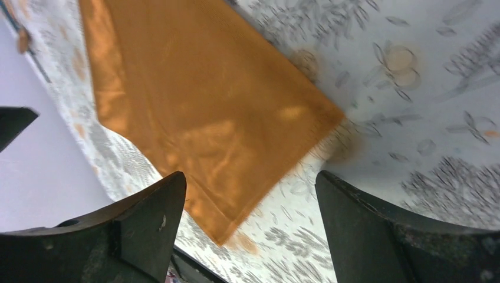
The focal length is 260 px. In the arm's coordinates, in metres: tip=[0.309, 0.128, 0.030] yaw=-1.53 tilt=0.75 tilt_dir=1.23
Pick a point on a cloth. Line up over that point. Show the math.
Cloth: at (219, 110)
Where the gripper would land: (278, 154)
Gap right in the image ≈ -0.054 m
Gap up in the image ≈ 0.013 m
Image right, in the arm's axes = (cos(yaw), sin(yaw)) = (cos(-1.53), sin(-1.53)) = (0.041, -0.999)
Image up, in the arm's axes = (-sin(yaw), cos(yaw)) = (0.999, 0.041)
Move = gap right · image right + gap up · image up = -0.054 · (0.041, -0.999) + 0.013 · (0.999, 0.041) = (0.011, 0.054) m
Target = tip + move = (0.309, 0.128) + (0.011, 0.054) = (0.320, 0.182) m
Distance to move = √(0.011² + 0.054²) = 0.055 m
Already lined up (within 0.02 m)? 0.055 ≥ 0.02, so no
